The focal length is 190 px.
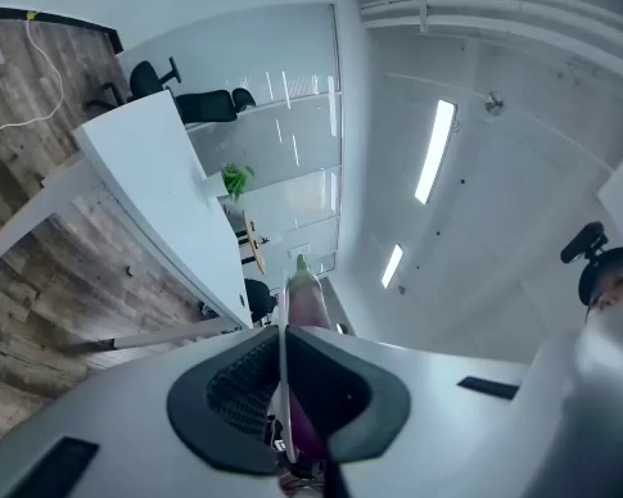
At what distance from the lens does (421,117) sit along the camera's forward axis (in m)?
2.086

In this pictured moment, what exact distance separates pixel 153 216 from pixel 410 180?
3335mm

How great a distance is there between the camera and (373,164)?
10.131 ft

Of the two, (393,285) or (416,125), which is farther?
(393,285)

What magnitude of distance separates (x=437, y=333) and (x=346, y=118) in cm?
444.6

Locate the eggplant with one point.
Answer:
(303, 290)

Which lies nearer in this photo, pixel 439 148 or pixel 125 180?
pixel 125 180

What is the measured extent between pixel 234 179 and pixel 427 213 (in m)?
3.178

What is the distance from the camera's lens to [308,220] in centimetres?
350.3

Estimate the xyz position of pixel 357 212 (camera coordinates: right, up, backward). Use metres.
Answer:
(0.919, 0.710, -3.794)

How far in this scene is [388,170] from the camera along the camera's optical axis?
3.166 m

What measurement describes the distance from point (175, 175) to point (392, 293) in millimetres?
5000

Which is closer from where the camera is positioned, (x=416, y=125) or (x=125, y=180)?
(x=125, y=180)

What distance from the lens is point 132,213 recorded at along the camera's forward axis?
247mm

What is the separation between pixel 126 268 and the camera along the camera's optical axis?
918mm

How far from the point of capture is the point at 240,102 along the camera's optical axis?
1.286m

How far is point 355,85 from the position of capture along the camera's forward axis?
203.3 centimetres

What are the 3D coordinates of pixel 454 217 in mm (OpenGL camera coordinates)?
(2205, 438, -2712)
